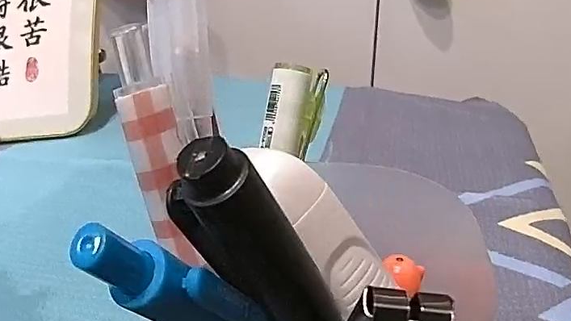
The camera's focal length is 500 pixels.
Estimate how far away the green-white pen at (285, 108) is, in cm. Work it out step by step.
True size ≈ 1.4 cm
Endpoints: (265, 105), (321, 115)
Size in the image = sqrt((321 - 265)^2 + (115 - 105)^2) = 57 px
Distance from the camera = focal length * true size / size in the image = 500 * 1.4 / 57 = 12.3 cm
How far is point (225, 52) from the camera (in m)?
0.638
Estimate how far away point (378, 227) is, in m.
0.125
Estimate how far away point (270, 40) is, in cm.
61.7
